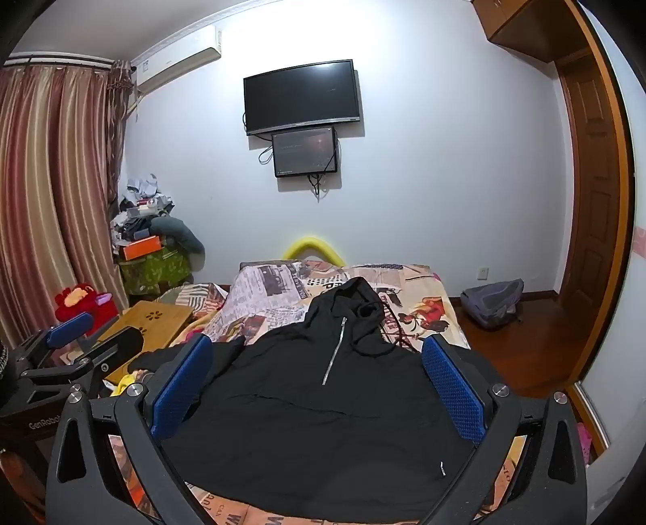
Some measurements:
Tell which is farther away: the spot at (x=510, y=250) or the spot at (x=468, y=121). the spot at (x=510, y=250)
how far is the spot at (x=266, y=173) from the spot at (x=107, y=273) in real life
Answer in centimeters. 142 centimetres
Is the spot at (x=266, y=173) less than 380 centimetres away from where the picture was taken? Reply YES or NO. YES
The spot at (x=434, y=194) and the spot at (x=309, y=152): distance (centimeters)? 84 centimetres
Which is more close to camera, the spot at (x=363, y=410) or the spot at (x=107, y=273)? the spot at (x=363, y=410)
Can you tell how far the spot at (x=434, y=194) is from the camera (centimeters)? 142 centimetres
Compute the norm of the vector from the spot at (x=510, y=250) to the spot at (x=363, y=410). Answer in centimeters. 178 centimetres
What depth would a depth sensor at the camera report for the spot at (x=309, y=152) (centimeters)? 140 centimetres
